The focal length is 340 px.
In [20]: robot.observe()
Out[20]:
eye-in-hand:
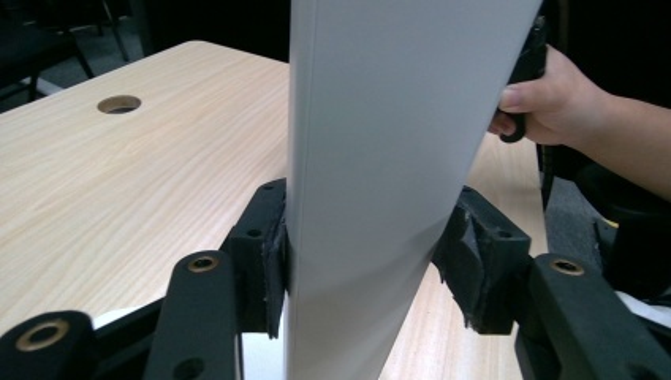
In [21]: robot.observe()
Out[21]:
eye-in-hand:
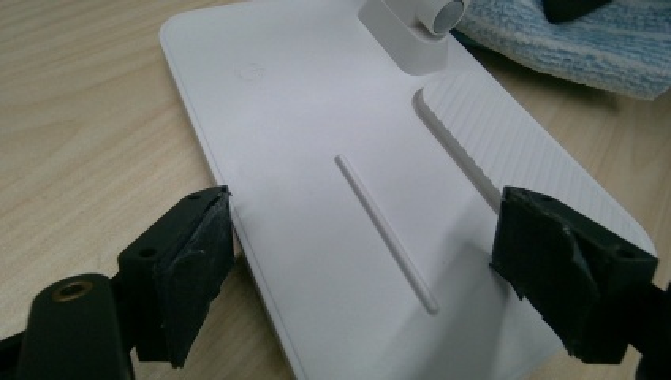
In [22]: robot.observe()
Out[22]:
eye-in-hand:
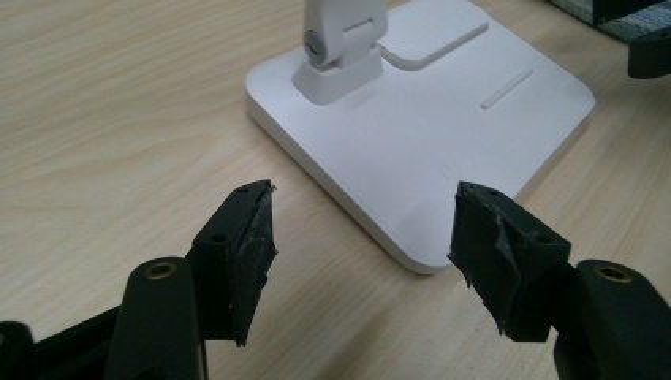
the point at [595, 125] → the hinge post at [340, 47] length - 0.163 metres
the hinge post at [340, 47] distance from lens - 0.148 metres
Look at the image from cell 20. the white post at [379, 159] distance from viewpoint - 0.071 metres
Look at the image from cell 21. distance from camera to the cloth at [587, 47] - 0.158 metres
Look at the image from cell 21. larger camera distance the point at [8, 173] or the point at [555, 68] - the point at [555, 68]
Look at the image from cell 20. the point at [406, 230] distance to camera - 0.083 metres
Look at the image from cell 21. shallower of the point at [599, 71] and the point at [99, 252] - the point at [99, 252]
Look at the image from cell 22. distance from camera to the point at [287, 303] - 0.121 metres
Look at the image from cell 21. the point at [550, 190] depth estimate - 0.112 metres
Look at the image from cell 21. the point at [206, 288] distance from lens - 0.073 metres
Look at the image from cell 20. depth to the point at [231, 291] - 0.062 metres
